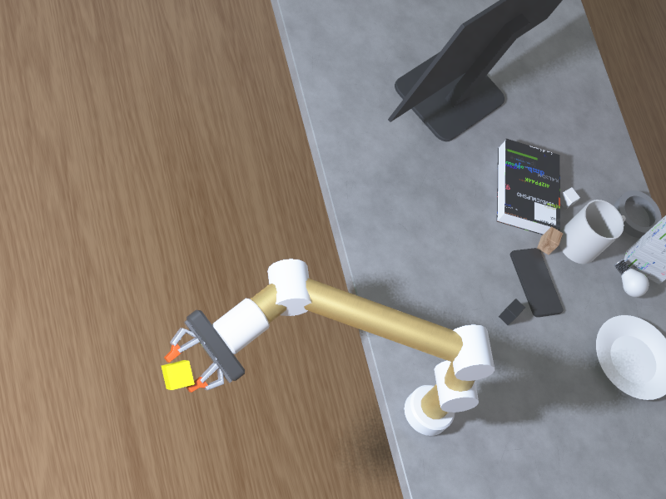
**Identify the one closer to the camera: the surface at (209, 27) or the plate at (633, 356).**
The plate at (633, 356), by the look of it.

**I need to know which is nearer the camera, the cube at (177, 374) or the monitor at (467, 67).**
Should be the cube.

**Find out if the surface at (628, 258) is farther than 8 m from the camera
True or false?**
false

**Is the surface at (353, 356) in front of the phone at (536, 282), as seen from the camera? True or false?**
false

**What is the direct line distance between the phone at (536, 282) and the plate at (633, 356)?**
Approximately 0.25 m.

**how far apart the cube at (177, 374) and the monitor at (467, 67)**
Around 0.99 m, point to point.

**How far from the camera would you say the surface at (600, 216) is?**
It's 3.49 m away.

